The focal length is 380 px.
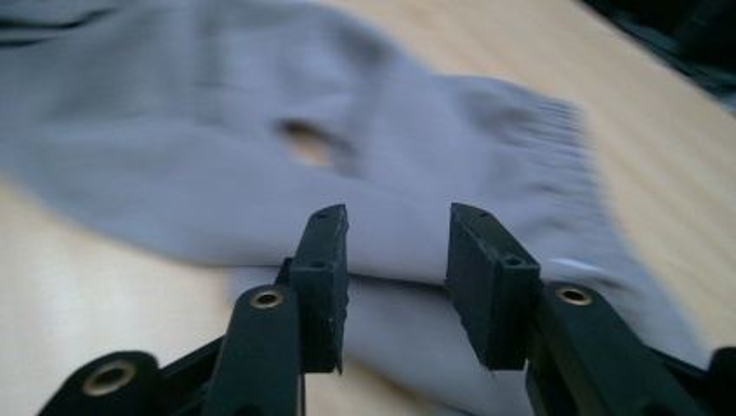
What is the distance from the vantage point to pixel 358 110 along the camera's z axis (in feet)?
0.825

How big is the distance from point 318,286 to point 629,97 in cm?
34.2

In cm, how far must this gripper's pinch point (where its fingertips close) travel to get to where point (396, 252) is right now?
8.3

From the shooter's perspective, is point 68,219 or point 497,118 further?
point 497,118

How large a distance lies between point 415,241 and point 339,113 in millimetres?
104

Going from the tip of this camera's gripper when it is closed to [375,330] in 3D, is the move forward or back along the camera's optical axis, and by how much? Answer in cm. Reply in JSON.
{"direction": "forward", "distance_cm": 6.3}

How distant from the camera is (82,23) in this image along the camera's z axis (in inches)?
9.75

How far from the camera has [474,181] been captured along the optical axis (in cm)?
23.7

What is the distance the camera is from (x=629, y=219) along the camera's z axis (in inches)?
9.38

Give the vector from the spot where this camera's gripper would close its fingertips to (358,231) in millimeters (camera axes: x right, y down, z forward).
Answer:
(-13, 3, 86)

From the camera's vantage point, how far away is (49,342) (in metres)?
0.157

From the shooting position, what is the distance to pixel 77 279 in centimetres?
17.1

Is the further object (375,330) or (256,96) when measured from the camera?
(256,96)

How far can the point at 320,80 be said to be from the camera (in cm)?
26.1

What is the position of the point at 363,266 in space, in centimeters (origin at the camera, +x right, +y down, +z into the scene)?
(-0.1, 2.8, 18.8)

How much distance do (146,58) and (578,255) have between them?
29.7cm

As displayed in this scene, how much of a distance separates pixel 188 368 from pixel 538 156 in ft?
0.825

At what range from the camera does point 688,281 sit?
0.219 meters

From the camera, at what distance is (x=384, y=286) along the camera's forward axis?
0.617ft

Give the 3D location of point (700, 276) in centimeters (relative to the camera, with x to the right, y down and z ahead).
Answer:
(19.9, 4.0, 22.3)

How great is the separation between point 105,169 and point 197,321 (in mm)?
102

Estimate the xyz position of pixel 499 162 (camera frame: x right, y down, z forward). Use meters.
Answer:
(0.088, -0.031, 0.248)

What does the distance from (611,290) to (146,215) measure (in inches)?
9.99

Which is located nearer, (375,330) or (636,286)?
(375,330)

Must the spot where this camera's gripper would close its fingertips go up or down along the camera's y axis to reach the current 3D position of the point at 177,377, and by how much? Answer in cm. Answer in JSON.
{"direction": "down", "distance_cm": 1.9}

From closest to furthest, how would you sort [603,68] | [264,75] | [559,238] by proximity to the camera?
[559,238]
[264,75]
[603,68]

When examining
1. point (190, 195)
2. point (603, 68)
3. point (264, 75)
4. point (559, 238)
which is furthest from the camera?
point (603, 68)
